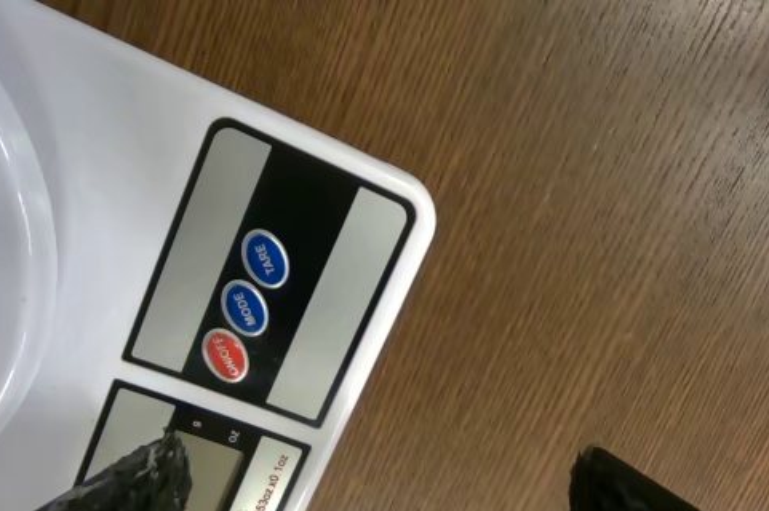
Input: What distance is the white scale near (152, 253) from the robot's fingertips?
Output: 8.1 cm
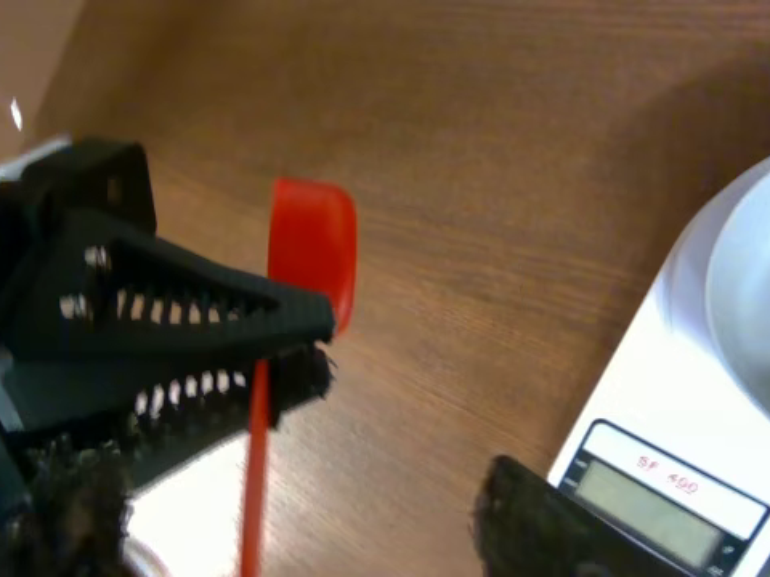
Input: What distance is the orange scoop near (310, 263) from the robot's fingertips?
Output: 7.7 cm
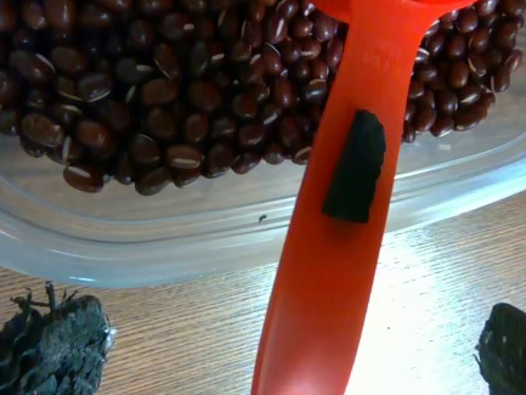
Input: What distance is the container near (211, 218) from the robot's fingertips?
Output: 6.9 cm
